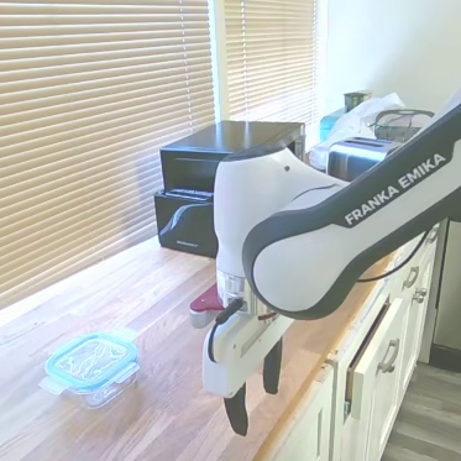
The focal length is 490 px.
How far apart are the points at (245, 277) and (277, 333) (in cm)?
12.5
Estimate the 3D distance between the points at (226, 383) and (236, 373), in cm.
2.0
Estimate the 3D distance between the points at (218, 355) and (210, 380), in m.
0.034
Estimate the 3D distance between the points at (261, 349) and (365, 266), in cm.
23.6
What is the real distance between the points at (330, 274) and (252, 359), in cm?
21.2
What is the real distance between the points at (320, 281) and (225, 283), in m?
0.169
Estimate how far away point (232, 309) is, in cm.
53.4
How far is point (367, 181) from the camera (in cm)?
36.7
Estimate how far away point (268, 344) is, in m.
0.608
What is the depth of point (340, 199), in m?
0.379
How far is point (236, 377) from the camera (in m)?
0.543
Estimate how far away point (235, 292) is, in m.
0.541
